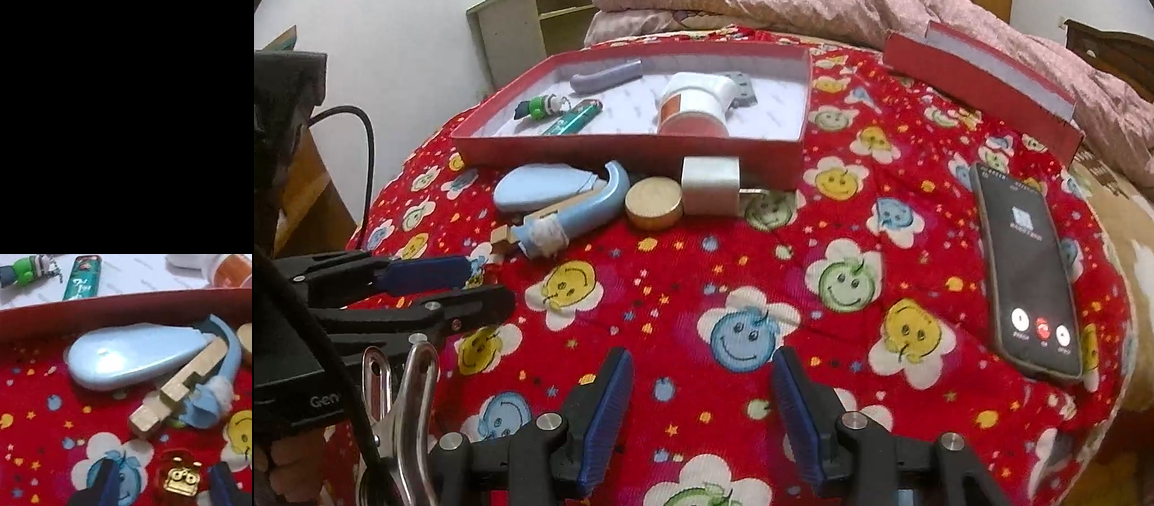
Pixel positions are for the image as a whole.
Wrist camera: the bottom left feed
Which one's further back, the red trinket at x=179, y=497 or the green lighter at x=82, y=276? Format: JSON
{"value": "green lighter"}
Give the true size of the pale blue oval case at x=129, y=357 along its longest axis. I need it in cm. Format: JSON
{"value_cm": 8.4}
Camera distance of the pale blue oval case at x=129, y=357? I need it in cm. Format: JSON
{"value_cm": 14.4}
